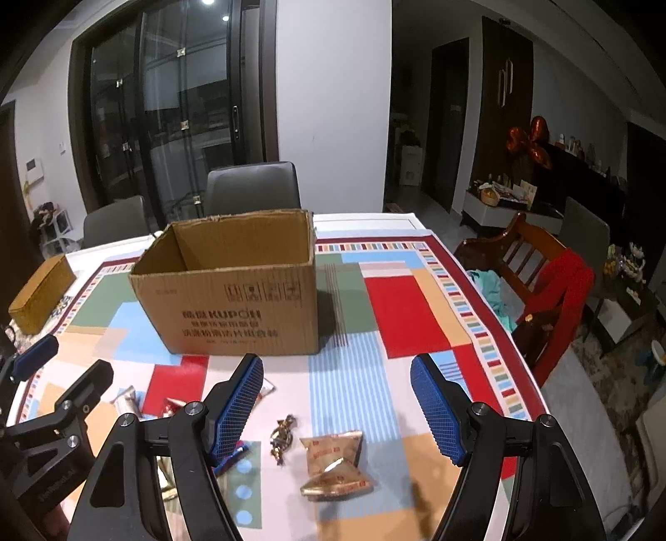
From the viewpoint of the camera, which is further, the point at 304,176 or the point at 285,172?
the point at 304,176

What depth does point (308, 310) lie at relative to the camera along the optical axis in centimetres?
28.1

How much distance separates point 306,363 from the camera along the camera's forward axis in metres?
0.328

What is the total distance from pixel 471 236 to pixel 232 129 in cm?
218.9

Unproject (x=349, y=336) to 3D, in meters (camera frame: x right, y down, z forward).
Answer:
(0.018, 0.073, 0.367)

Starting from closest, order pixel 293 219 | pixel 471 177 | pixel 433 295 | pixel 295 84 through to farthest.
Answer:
pixel 293 219 < pixel 433 295 < pixel 295 84 < pixel 471 177

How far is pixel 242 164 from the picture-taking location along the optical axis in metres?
1.304

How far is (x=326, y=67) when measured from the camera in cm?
93.4

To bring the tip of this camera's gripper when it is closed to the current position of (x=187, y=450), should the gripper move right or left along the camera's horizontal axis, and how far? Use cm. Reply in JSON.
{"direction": "left", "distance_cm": 4.3}

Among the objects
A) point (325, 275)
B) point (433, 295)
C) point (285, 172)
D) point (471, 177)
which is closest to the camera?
point (433, 295)

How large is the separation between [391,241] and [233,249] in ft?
1.197

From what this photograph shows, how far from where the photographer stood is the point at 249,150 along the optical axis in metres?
1.271

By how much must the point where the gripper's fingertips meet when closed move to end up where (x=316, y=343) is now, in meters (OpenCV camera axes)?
(-0.027, 0.035, 0.192)

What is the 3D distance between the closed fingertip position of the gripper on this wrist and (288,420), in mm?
175

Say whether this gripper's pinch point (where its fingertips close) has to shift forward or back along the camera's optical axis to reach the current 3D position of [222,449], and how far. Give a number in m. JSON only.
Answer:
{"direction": "back", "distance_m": 0.066}

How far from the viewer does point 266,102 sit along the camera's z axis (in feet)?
3.387

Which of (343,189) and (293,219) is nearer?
(293,219)

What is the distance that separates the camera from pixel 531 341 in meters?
0.478

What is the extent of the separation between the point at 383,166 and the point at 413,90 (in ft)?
8.628

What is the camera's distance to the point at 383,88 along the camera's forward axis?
3.358 feet

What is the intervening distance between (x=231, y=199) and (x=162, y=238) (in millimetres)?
635

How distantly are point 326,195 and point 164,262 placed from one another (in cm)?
119.6

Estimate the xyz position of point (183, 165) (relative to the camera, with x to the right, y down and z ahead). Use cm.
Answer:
(-95.5, -75.7, 126.0)

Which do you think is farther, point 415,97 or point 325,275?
point 415,97

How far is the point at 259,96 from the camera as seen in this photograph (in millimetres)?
1061

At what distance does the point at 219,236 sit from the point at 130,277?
16.0 centimetres

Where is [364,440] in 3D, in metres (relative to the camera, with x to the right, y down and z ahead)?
(0.030, 0.170, 0.247)
